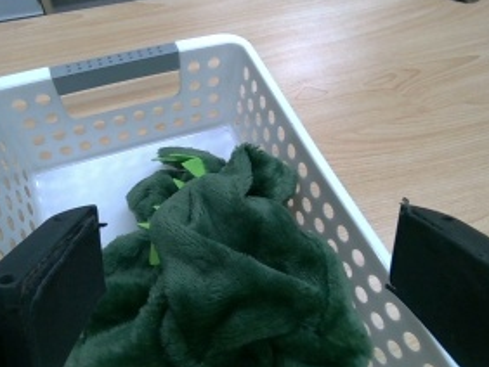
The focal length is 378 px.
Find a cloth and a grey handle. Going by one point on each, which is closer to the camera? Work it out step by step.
Cloth: at (231, 289), depth ≈ 15.0 cm
Grey handle: at (113, 68), depth ≈ 23.0 cm
Compare the depths: 15.0 < 23.0
Closer to the camera: cloth
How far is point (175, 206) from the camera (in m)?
0.176
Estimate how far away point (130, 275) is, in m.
0.186
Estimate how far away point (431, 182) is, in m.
0.282
